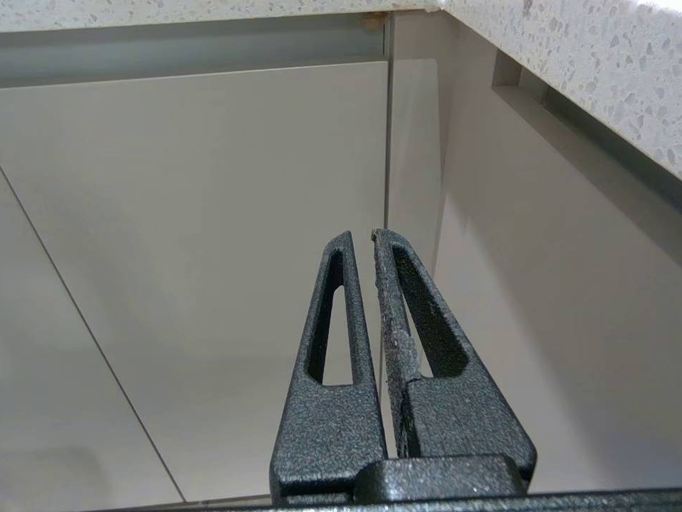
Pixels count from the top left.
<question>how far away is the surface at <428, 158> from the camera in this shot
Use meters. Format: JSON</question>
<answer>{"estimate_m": 0.387}</answer>
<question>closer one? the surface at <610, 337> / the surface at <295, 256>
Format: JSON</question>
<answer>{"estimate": "surface at <610, 337>"}</answer>
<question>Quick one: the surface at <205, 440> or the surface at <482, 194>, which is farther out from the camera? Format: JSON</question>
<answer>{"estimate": "surface at <205, 440>"}</answer>
